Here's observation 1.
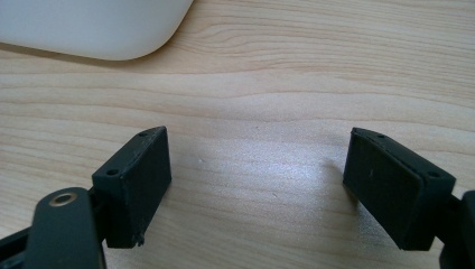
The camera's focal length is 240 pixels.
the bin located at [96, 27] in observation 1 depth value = 10.3 centimetres.
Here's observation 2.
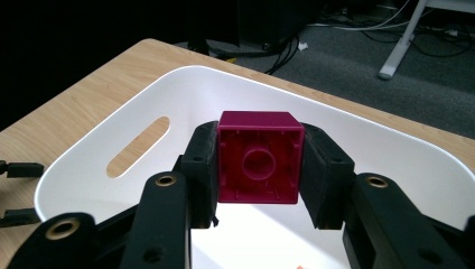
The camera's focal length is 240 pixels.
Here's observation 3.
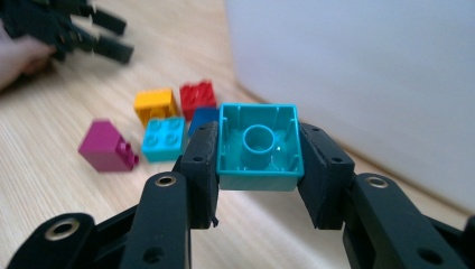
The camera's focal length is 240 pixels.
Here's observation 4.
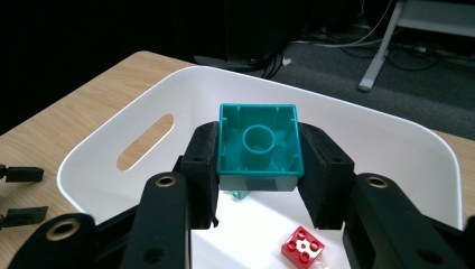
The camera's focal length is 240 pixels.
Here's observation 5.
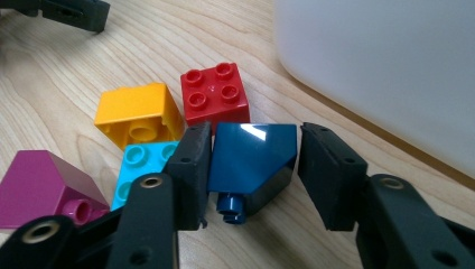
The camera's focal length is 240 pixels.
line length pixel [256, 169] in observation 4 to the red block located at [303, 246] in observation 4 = 19.3 centimetres.
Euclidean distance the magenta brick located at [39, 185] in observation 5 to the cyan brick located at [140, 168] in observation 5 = 3.6 centimetres.
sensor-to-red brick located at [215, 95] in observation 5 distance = 12.2 centimetres.
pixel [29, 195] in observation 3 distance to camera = 19.3 centimetres.
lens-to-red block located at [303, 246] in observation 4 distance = 25.0 centimetres.
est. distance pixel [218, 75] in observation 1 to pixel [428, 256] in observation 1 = 11.3 centimetres.
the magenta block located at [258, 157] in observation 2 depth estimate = 9.8 centimetres.
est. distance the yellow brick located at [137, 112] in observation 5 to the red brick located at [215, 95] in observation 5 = 3.8 centimetres.
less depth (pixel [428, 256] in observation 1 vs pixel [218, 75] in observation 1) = Pixel [428, 256] in observation 1.
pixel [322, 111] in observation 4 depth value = 22.6 centimetres.
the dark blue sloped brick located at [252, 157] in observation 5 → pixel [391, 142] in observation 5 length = 8.1 centimetres.
